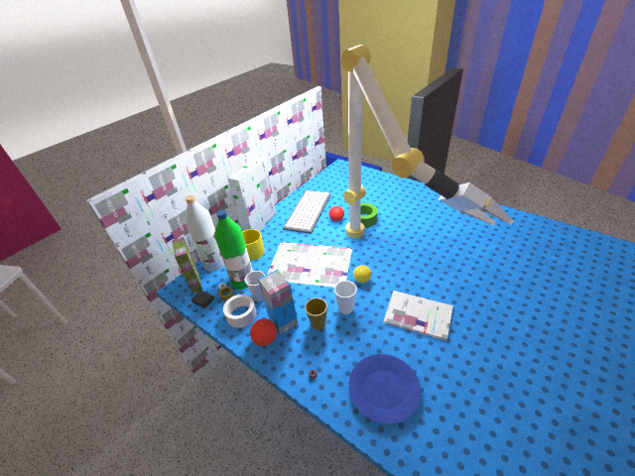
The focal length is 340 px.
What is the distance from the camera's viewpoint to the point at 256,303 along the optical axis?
3.891 feet

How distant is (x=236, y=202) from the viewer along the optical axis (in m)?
1.362

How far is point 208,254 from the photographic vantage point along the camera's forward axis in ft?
4.166

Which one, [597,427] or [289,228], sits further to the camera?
[289,228]

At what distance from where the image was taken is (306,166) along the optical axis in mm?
1885

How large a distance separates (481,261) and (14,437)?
2206 mm

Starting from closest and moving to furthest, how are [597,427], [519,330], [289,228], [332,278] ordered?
1. [597,427]
2. [519,330]
3. [332,278]
4. [289,228]

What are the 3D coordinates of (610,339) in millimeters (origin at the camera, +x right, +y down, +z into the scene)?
(840, 291, 986)

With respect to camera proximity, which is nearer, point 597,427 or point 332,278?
point 597,427

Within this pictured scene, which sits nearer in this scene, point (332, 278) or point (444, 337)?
point (444, 337)

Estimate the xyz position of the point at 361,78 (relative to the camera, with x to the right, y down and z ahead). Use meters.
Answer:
(0.124, -0.446, 0.963)

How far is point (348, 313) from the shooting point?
1.124 m

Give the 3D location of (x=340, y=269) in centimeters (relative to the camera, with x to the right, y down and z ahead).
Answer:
(8.7, 11.6, 128.0)

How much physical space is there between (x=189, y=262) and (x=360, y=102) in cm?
76.3

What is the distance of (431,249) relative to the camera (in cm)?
132.4

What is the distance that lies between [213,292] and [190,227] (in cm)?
24.6

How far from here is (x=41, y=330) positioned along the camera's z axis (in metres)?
2.065

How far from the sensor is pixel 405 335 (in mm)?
1047

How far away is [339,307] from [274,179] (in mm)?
845

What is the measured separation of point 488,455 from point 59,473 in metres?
1.722

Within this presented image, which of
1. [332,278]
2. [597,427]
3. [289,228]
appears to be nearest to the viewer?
[597,427]

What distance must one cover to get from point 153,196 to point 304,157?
0.851m

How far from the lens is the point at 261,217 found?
1.473 metres
